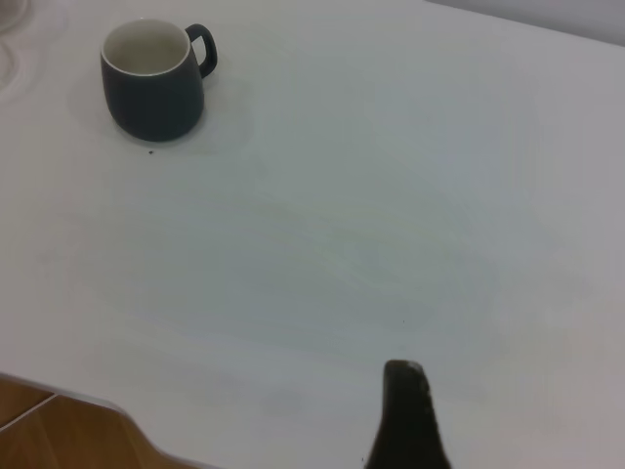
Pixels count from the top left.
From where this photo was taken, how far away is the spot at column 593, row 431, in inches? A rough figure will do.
18 inches
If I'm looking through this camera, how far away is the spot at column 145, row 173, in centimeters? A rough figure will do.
58 centimeters
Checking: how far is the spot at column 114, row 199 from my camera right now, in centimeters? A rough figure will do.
56 centimeters
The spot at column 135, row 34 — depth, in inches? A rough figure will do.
22 inches
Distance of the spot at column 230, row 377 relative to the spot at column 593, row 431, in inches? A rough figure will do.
11 inches
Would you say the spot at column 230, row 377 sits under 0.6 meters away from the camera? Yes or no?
Yes
